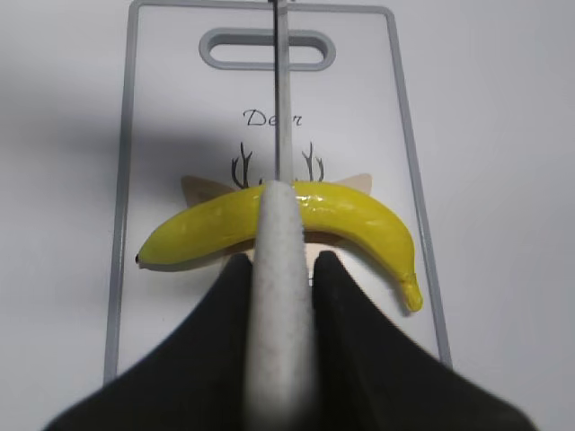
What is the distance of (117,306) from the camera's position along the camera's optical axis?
28.4 centimetres

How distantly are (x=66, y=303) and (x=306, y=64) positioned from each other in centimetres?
24.3

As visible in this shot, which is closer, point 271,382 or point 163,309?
point 271,382

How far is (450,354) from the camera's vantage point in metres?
0.291

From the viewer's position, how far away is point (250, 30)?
356mm

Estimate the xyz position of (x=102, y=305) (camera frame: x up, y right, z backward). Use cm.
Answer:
(-6.9, -12.0, -28.7)

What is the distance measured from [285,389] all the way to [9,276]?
275 millimetres

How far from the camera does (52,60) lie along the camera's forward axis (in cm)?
34.0

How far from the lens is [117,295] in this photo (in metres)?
0.286

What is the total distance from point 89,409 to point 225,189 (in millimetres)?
256

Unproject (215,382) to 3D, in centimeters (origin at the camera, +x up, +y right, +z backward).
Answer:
(-2.7, -1.1, -6.6)

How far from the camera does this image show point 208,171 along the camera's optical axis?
316mm

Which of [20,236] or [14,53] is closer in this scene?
[20,236]

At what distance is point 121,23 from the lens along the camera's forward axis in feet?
1.159

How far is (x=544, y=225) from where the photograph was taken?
0.325 metres

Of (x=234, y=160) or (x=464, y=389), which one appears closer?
(x=464, y=389)

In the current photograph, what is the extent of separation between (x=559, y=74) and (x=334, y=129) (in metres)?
0.197
